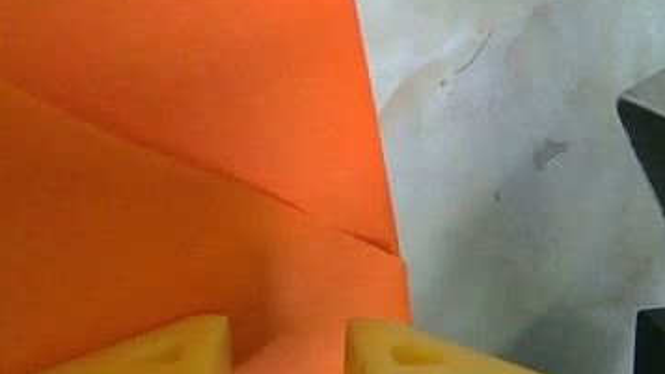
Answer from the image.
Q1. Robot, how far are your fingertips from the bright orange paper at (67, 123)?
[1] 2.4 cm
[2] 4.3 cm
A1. [2] 4.3 cm

